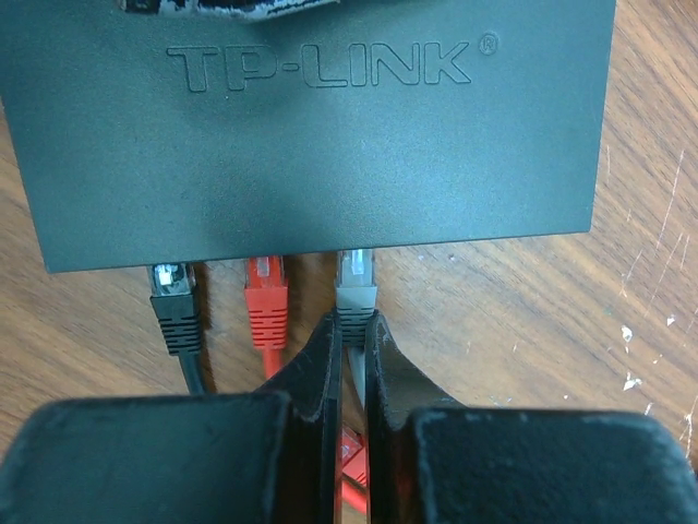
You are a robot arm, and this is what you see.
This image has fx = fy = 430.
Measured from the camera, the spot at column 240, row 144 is 11 cm away.
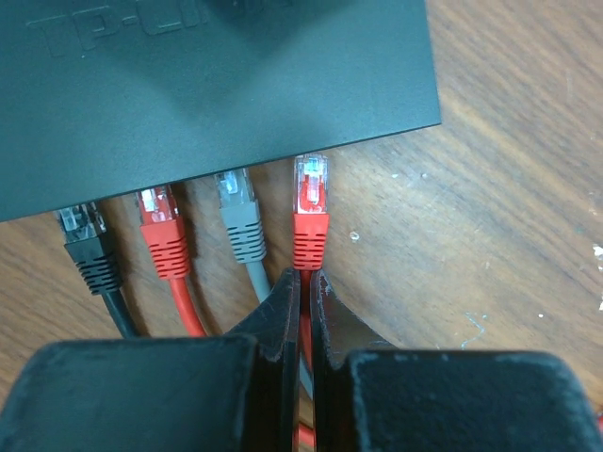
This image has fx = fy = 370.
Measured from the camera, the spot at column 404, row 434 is 3 cm away.
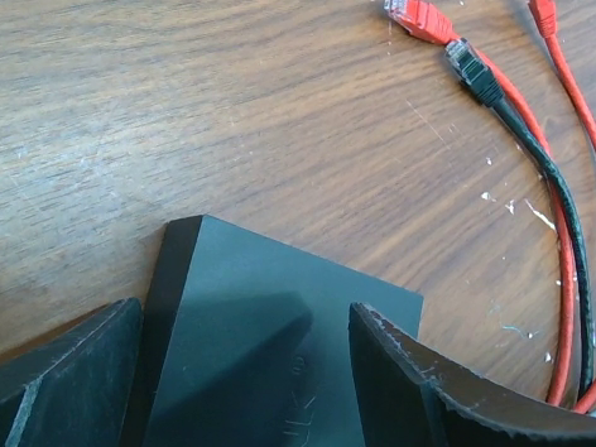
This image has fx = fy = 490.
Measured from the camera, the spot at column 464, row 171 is 26 cm away.
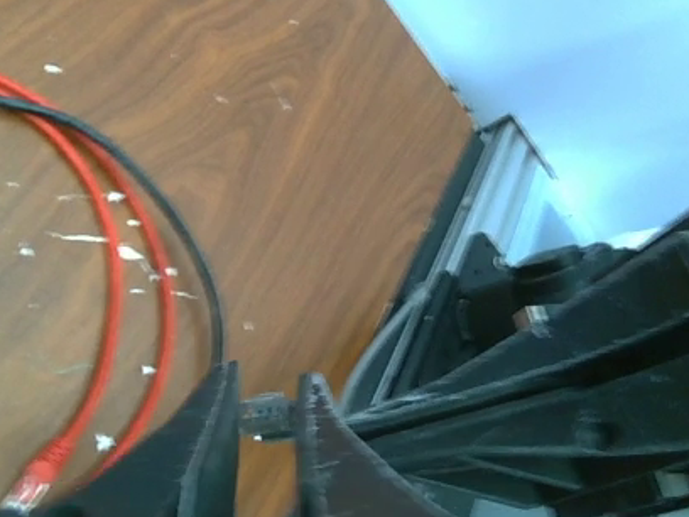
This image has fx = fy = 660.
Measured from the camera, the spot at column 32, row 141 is 36 cm away.
